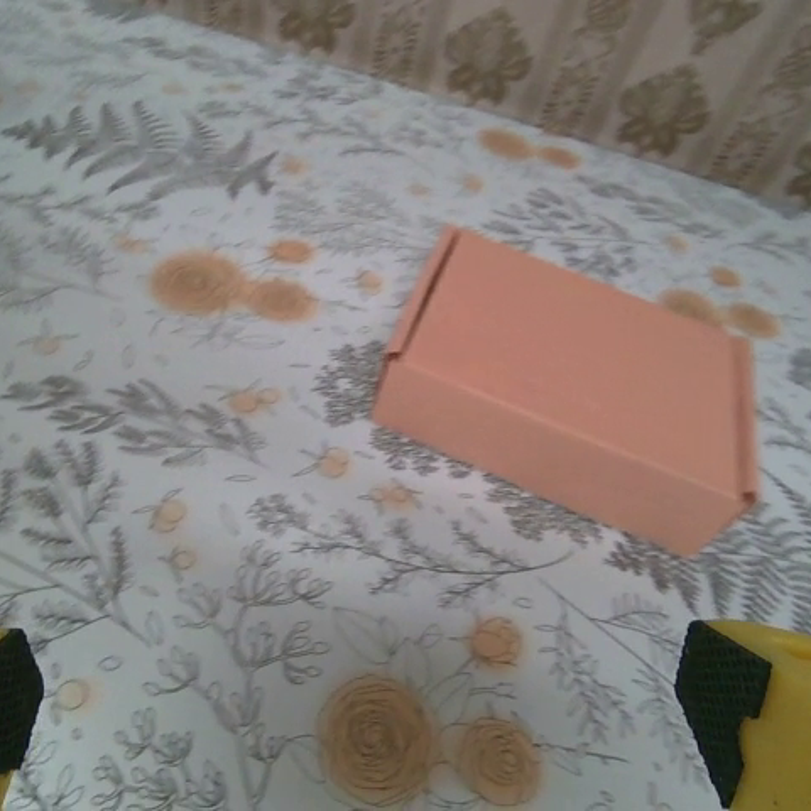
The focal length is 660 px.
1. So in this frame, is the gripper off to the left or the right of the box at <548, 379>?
left
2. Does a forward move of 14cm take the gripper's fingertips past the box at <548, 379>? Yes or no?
no
